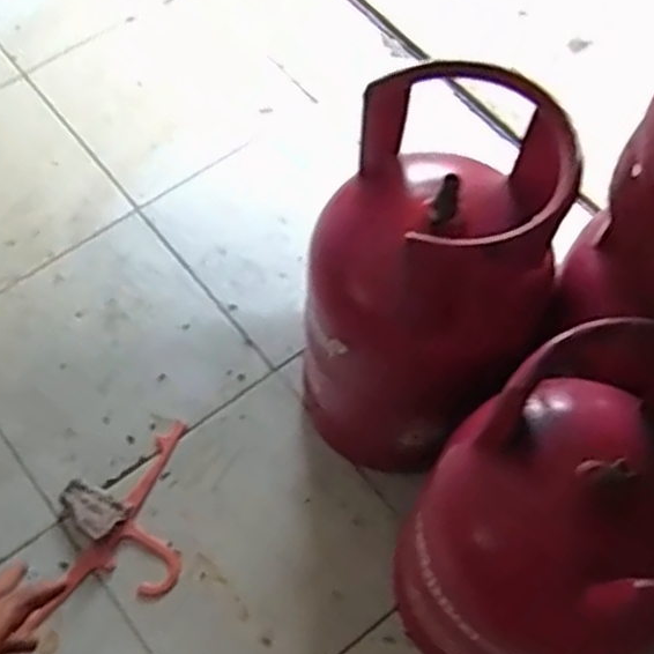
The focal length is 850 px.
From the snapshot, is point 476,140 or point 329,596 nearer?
point 329,596

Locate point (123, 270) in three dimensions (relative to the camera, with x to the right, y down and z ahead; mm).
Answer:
(-355, -97, 1473)

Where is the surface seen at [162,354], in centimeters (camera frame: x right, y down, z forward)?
(-27.3, 4.5, 139.5)

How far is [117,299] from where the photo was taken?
56.60 inches

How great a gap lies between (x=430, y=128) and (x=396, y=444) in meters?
0.684

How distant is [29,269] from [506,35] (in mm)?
1086

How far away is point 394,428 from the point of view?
3.966 ft

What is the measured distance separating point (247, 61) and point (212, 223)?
393 mm

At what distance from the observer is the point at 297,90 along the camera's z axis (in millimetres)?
1674

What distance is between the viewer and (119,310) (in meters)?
1.421

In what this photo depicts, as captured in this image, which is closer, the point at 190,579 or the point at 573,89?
the point at 190,579

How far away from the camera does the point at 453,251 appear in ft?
2.700

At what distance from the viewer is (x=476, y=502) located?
878mm

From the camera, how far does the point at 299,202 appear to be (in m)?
1.523

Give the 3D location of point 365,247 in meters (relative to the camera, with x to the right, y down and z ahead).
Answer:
(0.045, -0.092, 1.000)

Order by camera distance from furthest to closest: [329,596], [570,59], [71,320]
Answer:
[570,59] → [71,320] → [329,596]

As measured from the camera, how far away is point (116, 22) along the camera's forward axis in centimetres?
174.7

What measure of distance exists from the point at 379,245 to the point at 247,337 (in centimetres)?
48.4

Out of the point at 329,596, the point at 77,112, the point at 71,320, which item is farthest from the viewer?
the point at 77,112

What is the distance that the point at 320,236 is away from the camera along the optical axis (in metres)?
1.030

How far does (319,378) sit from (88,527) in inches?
16.25

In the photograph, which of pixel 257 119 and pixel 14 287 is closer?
pixel 14 287

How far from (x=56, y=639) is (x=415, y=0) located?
1.437m
